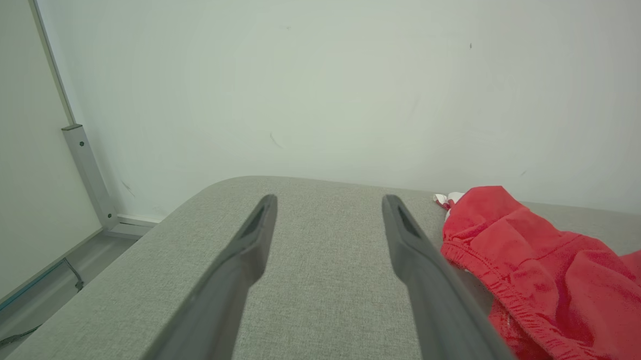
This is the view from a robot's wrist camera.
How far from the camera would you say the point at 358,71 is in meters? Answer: 0.53 m.
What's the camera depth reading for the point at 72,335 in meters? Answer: 0.21 m.
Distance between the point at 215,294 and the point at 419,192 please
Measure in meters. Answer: 0.42 m.
